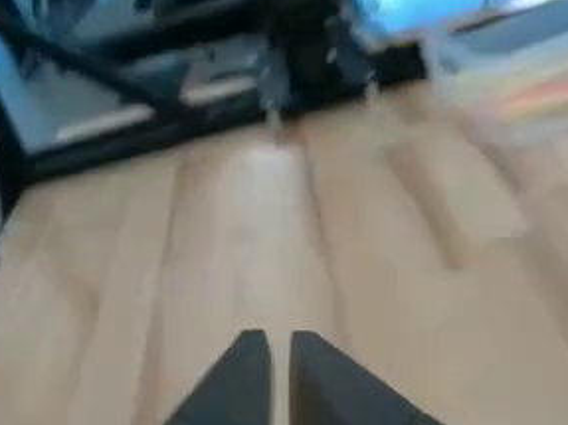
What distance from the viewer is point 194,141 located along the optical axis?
719 millimetres

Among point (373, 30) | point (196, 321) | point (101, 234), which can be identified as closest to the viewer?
point (196, 321)

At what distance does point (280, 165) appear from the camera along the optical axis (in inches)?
24.24

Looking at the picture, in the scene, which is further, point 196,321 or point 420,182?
point 420,182

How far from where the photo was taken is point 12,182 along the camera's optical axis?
71.9cm

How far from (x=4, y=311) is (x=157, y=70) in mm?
582

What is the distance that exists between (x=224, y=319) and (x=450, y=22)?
1.774 feet

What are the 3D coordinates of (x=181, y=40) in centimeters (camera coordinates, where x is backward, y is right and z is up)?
(-101.1, -16.4, 26.9)

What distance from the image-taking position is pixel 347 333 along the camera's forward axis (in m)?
0.397

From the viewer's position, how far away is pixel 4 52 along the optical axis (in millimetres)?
672

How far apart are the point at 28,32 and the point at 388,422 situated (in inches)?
26.74

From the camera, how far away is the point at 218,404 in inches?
2.93

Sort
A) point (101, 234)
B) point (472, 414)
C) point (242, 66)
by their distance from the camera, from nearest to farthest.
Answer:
point (472, 414) < point (101, 234) < point (242, 66)

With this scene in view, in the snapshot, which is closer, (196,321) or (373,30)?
(196,321)

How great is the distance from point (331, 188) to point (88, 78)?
30.8 cm

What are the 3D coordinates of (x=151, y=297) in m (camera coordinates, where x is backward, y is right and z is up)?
(-0.479, -0.102, -0.065)

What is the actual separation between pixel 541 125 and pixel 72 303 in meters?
0.400

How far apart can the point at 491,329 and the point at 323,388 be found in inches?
12.50

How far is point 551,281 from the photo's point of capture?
1.301 ft

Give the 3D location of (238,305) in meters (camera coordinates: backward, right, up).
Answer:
(-0.447, -0.033, -0.066)

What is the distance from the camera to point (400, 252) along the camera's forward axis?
0.455 metres

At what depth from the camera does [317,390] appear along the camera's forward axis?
0.081m

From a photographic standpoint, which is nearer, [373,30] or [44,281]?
[44,281]
